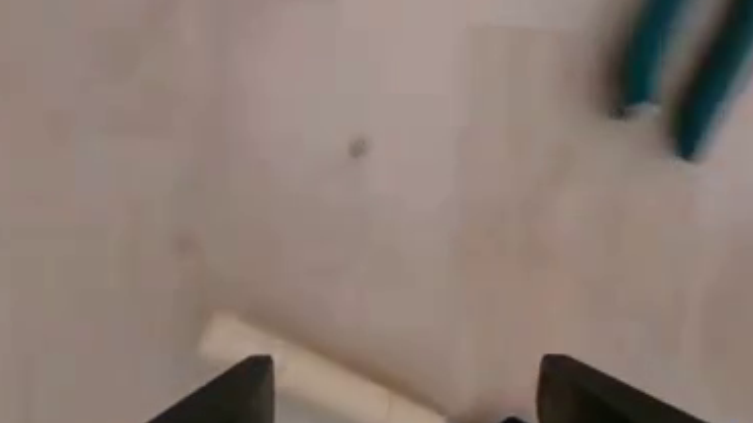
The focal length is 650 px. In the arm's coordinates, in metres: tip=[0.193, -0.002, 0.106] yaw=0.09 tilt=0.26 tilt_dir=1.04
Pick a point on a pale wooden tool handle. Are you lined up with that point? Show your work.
Pale wooden tool handle: at (320, 383)
Spot straight below the gripper: (317, 271)
Offset right in the image ≈ 0.001 m
Offset up in the image ≈ -0.040 m
Image right, in the arm's axes = (cos(yaw), sin(yaw)) = (cos(0.09), sin(0.09)) = (0.996, 0.090)
Image up, in the arm's axes = (-sin(yaw), cos(yaw)) = (-0.090, 0.996)
Move = offset right · image right + offset up · image up = 0.001 · (0.996, 0.090) + (-0.040) · (-0.090, 0.996) = (0.005, -0.040) m
Target = tip + move = (0.193, -0.002) + (0.005, -0.040) = (0.198, -0.042) m
Length of the move = √(0.005² + (-0.040)²) = 0.040 m
Lined up (within 0.02 m)? 0.040 ≥ 0.02, so no
